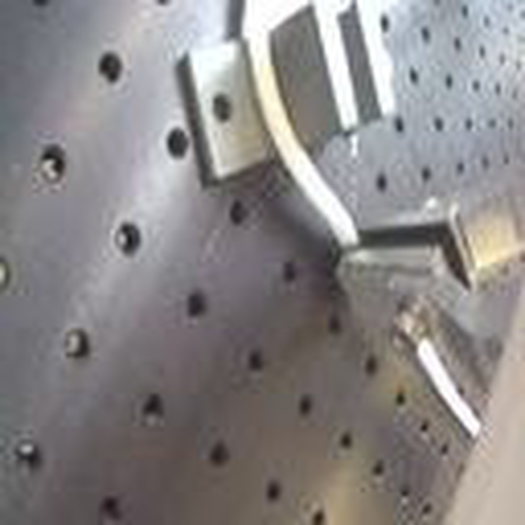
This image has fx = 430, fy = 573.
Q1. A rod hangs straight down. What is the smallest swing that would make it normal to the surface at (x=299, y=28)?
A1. 86 degrees

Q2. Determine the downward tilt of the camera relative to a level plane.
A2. 54 degrees

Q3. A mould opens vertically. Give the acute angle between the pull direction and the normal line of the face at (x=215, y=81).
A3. 5 degrees

